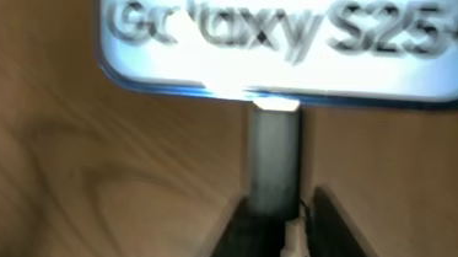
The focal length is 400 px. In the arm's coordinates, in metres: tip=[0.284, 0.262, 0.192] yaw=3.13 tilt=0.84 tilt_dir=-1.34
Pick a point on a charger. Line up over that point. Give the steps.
Charger: at (275, 151)
Going straight down, the gripper lands at: (349, 236)
Offset right in the image ~ 0.006 m (as if seen from straight overhead; perspective puts the point's pixel left of the landing spot)
Offset up in the image ~ 0.014 m
Image right, in the arm's axes = (cos(yaw), sin(yaw)) = (cos(3.13), sin(3.13)) = (-1.000, 0.012)
Image up, in the arm's axes = (-sin(yaw), cos(yaw)) = (-0.012, -1.000)
Move = offset right * image right + offset up * image up = 0.006 * (-1.000, 0.012) + 0.014 * (-0.012, -1.000) = (-0.006, -0.014) m
Target = tip + move = (0.284, 0.262) + (-0.006, -0.014) = (0.278, 0.248) m
Distance to move = sqrt((-0.006)**2 + (-0.014)**2) = 0.015 m
Lined up before moving (within 0.02 m)? 0.015 < 0.02, so yes
